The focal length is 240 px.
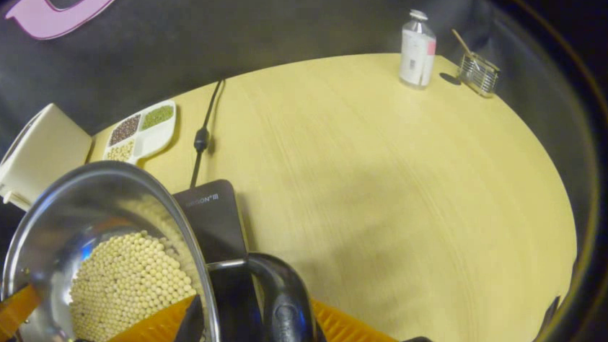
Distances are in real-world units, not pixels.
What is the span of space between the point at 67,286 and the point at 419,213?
0.419 m

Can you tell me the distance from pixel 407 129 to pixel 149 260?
14.62 inches

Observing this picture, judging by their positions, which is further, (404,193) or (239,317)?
(404,193)

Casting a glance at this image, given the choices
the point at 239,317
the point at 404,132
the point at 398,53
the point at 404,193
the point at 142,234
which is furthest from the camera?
the point at 398,53

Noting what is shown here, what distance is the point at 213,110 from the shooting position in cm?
37.5

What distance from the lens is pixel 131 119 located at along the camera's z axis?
359 millimetres

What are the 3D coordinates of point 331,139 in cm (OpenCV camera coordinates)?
(3.8, -4.8, 31.1)

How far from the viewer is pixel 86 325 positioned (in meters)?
0.098

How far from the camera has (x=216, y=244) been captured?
0.165 m

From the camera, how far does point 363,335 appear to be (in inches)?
3.32

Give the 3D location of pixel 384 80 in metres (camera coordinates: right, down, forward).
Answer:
(0.166, -0.204, 0.407)

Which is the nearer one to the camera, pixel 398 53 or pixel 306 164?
pixel 306 164

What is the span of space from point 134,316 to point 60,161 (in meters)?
0.346

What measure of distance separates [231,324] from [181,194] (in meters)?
0.140

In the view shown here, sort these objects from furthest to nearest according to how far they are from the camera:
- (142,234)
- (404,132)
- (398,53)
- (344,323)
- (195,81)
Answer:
(398,53) > (195,81) > (404,132) > (142,234) > (344,323)

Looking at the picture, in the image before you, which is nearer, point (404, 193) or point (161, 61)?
point (404, 193)

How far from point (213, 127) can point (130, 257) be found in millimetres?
257

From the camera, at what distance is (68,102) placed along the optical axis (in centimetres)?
27.4

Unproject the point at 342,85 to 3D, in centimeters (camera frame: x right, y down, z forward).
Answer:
(7.7, -17.8, 39.7)

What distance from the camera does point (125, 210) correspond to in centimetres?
16.0

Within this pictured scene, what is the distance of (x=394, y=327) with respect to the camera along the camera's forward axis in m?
0.163

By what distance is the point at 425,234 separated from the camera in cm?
22.2

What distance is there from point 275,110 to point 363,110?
0.456 ft
